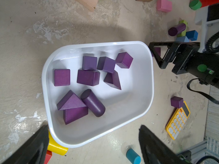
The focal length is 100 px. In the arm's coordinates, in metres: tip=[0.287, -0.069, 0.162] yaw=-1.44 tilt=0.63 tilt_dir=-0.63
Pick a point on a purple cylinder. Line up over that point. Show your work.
Purple cylinder: pixel (177, 29)
Spot straight below the gripper: (66, 96)
Gap right in the image ~ 0.372 m
Gap up in the image ~ 0.174 m
Image right, in the arm's axes = (cos(yaw), sin(yaw)) = (cos(-1.44), sin(-1.44)) = (0.130, -0.991)
Image up, in the arm's axes = (-sin(yaw), cos(yaw)) = (0.991, 0.130)
Move = gap right * image right + gap up * image up = 0.372 * (0.130, -0.991) + 0.174 * (0.991, 0.130) = (0.221, -0.346) m
Target = tip + move = (0.287, -0.069) + (0.221, -0.346) = (0.508, -0.415) m
Length of the move = sqrt(0.221**2 + (-0.346)**2) = 0.411 m
Lined up already (within 0.02 m)? 0.411 >= 0.02, so no
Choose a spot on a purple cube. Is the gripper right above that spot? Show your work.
Purple cube: pixel (177, 102)
Spot straight below the gripper: (66, 96)
Gap right in the image ~ 0.412 m
Gap up in the image ~ -0.073 m
Image right, in the arm's axes = (cos(yaw), sin(yaw)) = (cos(-1.44), sin(-1.44)) = (0.130, -0.991)
Image up, in the arm's axes = (-sin(yaw), cos(yaw)) = (0.991, 0.130)
Move = gap right * image right + gap up * image up = 0.412 * (0.130, -0.991) + (-0.073) * (0.991, 0.130) = (-0.019, -0.418) m
Target = tip + move = (0.287, -0.069) + (-0.019, -0.418) = (0.268, -0.487) m
Length of the move = sqrt((-0.019)**2 + (-0.418)**2) = 0.418 m
Lined up (within 0.02 m)? 0.418 >= 0.02, so no
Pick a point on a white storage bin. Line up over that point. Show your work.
White storage bin: pixel (139, 96)
Spot straight below the gripper: (66, 96)
Gap right in the image ~ 0.198 m
Gap up in the image ~ -0.023 m
Image right, in the arm's axes = (cos(yaw), sin(yaw)) = (cos(-1.44), sin(-1.44)) = (0.130, -0.991)
Image up, in the arm's axes = (-sin(yaw), cos(yaw)) = (0.991, 0.130)
Move = gap right * image right + gap up * image up = 0.198 * (0.130, -0.991) + (-0.023) * (0.991, 0.130) = (0.003, -0.199) m
Target = tip + move = (0.287, -0.069) + (0.003, -0.199) = (0.290, -0.268) m
Length of the move = sqrt(0.003**2 + (-0.199)**2) = 0.199 m
Lined up already (within 0.02 m)? 0.199 >= 0.02, so no
